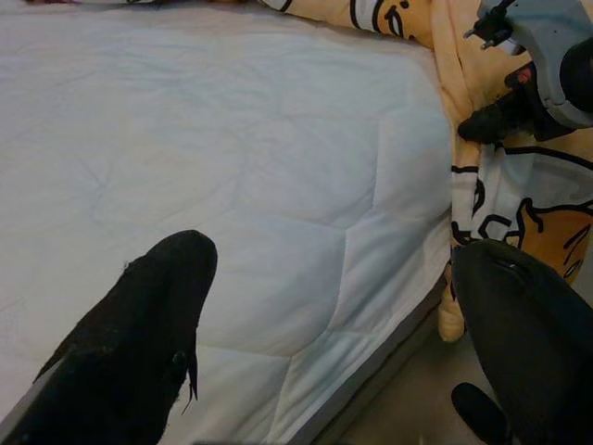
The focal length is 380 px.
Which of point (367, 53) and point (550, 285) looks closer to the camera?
point (550, 285)

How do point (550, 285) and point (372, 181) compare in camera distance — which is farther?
point (372, 181)

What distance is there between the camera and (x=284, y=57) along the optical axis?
421 mm

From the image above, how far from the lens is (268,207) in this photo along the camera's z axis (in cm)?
32.0

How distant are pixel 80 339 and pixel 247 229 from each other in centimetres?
25.1

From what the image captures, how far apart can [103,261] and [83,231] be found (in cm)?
3.8

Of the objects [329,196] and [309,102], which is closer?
[329,196]

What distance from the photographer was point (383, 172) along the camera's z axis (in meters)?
0.35

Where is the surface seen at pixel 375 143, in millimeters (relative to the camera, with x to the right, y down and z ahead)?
(70, -75, 354)

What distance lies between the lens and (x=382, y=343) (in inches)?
13.80

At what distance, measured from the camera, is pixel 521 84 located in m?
0.29

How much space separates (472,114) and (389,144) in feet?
0.26

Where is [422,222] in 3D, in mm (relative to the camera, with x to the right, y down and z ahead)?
(114, -1, 354)

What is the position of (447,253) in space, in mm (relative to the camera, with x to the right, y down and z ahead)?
(143, 29, 366)

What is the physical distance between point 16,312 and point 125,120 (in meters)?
0.21

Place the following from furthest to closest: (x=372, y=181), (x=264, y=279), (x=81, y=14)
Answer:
(x=81, y=14) → (x=372, y=181) → (x=264, y=279)

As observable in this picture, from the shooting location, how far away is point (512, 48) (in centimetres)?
27.7

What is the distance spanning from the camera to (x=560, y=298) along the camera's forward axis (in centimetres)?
6.9

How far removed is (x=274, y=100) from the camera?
0.39 m

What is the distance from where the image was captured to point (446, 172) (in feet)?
1.16

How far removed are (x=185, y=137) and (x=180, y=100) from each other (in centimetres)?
5.9

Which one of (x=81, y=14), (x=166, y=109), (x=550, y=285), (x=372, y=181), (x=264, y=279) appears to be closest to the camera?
(x=550, y=285)

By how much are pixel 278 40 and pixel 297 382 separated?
0.37 metres
